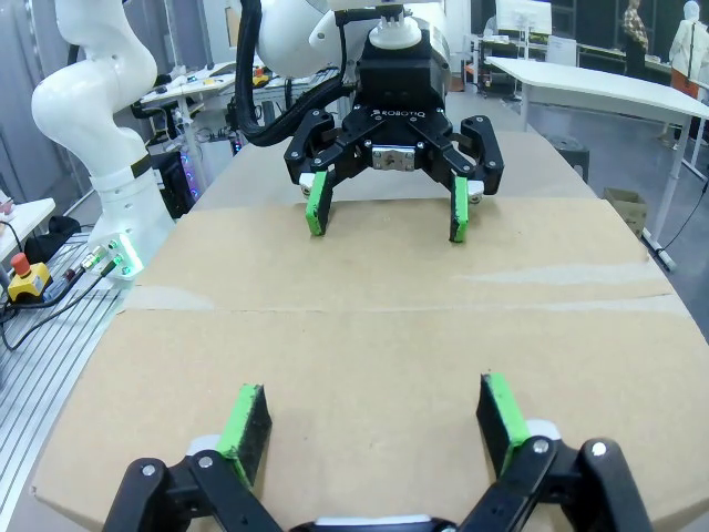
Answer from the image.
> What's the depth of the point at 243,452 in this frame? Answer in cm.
Roughly 10.6 centimetres from the viewpoint.
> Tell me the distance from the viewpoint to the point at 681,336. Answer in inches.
It's about 6.5 inches away.
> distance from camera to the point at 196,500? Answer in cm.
Its depth is about 8.8 centimetres.
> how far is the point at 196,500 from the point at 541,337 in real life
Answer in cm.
Best guess: 16.4 centimetres.
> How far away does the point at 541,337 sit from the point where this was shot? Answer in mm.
Somewhere near 180 millimetres.
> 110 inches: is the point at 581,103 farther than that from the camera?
No
